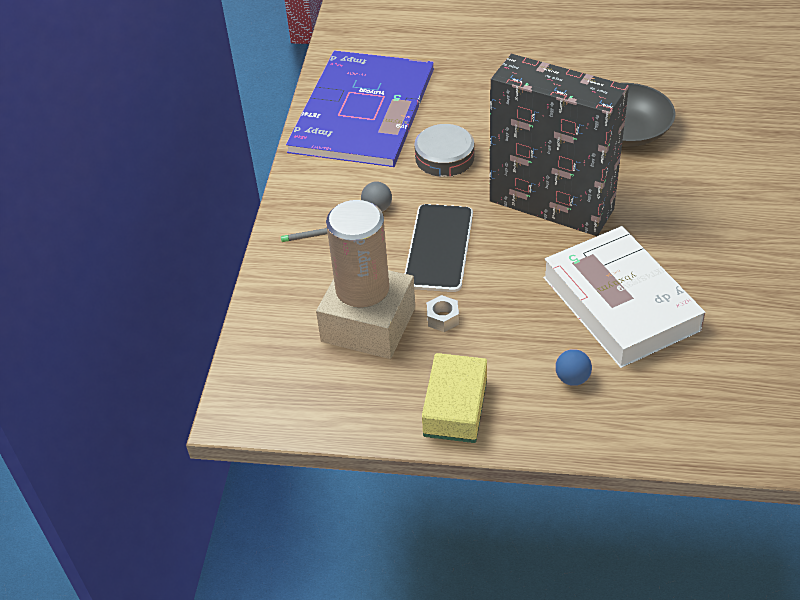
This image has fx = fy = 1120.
the nut at [442, 307] depth (from camera): 4.6 feet
range the book at [623, 296] to the can at [358, 253]: 1.1 feet
measured depth of the book at [623, 296]: 4.5 feet
distance camera to the can at [358, 253]: 4.2 feet
